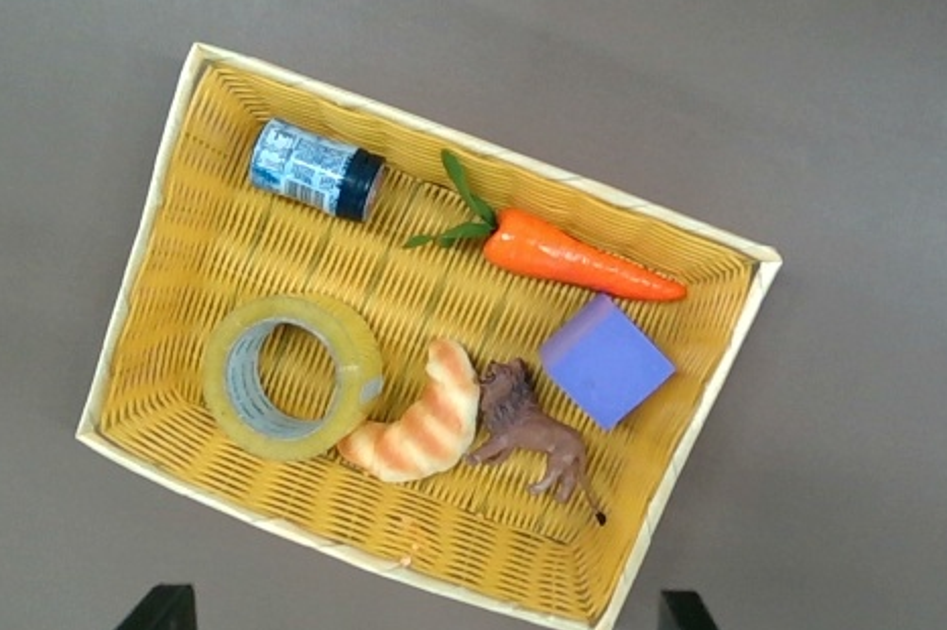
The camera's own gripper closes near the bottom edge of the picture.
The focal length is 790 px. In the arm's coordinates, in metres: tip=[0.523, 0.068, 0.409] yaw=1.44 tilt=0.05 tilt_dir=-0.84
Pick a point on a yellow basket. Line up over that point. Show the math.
Yellow basket: at (462, 533)
Going straight down, the gripper lands at: (484, 317)
Offset right in the picture ≈ -0.018 m
Offset up in the picture ≈ -0.156 m
Picture right, in the arm's axes = (cos(yaw), sin(yaw)) = (cos(1.44), sin(1.44)) = (0.130, 0.991)
Picture up, in the arm's axes = (-sin(yaw), cos(yaw)) = (-0.991, 0.130)
Move = offset right · picture right + offset up · picture up = -0.018 · (0.130, 0.991) + (-0.156) · (-0.991, 0.130) = (0.152, -0.038) m
New position = tip + move = (0.523, 0.068) + (0.152, -0.038) = (0.675, 0.030) m
Distance to move = √(0.152² + (-0.038)²) = 0.157 m
Lined up before moving (within 0.02 m)? 0.157 ≥ 0.02, so no
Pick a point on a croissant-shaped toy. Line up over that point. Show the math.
Croissant-shaped toy: at (407, 450)
Going straight down, the gripper lands at: (484, 317)
Offset right in the picture ≈ -0.054 m
Offset up in the picture ≈ -0.088 m
Picture right, in the arm's axes = (cos(yaw), sin(yaw)) = (cos(1.44), sin(1.44)) = (0.130, 0.991)
Picture up, in the arm's axes = (-sin(yaw), cos(yaw)) = (-0.991, 0.130)
Move = offset right · picture right + offset up · picture up = -0.054 · (0.130, 0.991) + (-0.088) · (-0.991, 0.130) = (0.080, -0.065) m
New position = tip + move = (0.523, 0.068) + (0.080, -0.065) = (0.603, 0.003) m
Distance to move = √(0.080² + (-0.065)²) = 0.103 m
Lined up before moving (within 0.02 m)? 0.103 ≥ 0.02, so no
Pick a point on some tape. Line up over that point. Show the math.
Tape: at (275, 435)
Going straight down, the gripper lands at: (484, 317)
Offset right in the picture ≈ -0.140 m
Offset up in the picture ≈ -0.072 m
Picture right, in the arm's axes = (cos(yaw), sin(yaw)) = (cos(1.44), sin(1.44)) = (0.130, 0.991)
Picture up, in the arm's axes = (-sin(yaw), cos(yaw)) = (-0.991, 0.130)
Move = offset right · picture right + offset up · picture up = -0.140 · (0.130, 0.991) + (-0.072) · (-0.991, 0.130) = (0.053, -0.148) m
New position = tip + move = (0.523, 0.068) + (0.053, -0.148) = (0.576, -0.080) m
Distance to move = √(0.053² + (-0.148)²) = 0.157 m
Lined up before moving (within 0.02 m)? 0.157 ≥ 0.02, so no
